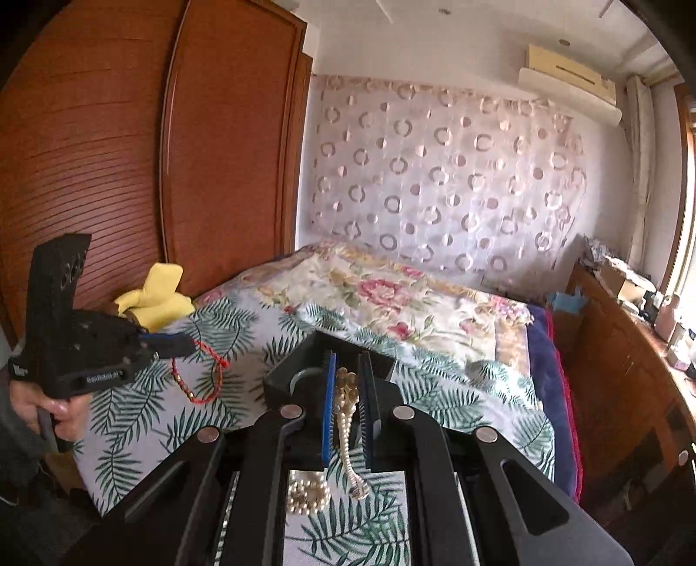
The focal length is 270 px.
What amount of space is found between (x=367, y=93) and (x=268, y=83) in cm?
116.2

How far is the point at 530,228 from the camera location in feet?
5.37

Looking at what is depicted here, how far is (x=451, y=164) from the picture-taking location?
5.729ft

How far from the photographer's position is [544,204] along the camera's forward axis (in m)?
1.51

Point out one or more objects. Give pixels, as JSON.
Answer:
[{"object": "tall reddish wooden wardrobe", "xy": [130, 152]}, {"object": "red bead bracelet", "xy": [204, 370]}, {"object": "pearl-and-gold strand", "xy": [345, 418]}]

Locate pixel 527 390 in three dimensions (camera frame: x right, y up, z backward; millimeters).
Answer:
(611, -328, -717)

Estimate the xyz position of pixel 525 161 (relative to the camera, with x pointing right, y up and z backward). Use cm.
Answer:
(130.6, 96.5, -146.7)

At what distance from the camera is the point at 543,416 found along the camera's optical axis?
1.024 ft

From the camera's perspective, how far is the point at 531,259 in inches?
67.32

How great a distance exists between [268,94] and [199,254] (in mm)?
826

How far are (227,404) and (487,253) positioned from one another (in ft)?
6.78

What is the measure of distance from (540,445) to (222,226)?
1.28 m

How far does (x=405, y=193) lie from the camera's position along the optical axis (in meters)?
1.99

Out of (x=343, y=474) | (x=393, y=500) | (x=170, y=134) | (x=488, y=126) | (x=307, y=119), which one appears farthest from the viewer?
(x=307, y=119)

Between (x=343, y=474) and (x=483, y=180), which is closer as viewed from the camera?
(x=343, y=474)

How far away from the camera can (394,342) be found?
2.935 ft

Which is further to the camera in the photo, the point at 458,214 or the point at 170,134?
the point at 458,214

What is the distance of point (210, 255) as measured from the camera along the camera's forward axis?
3.489 feet
